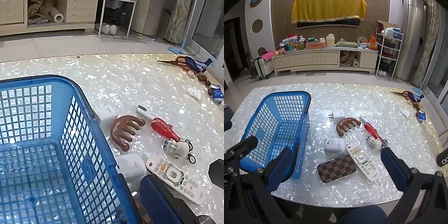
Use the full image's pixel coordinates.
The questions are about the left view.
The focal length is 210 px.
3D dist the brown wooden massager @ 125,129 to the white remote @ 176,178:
146 mm
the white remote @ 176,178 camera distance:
363 mm
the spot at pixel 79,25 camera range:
1731 mm
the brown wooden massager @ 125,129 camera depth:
434 mm
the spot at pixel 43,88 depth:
305 mm
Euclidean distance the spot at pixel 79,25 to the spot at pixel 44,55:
530 mm
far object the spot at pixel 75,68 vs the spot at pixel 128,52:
the spot at pixel 128,52
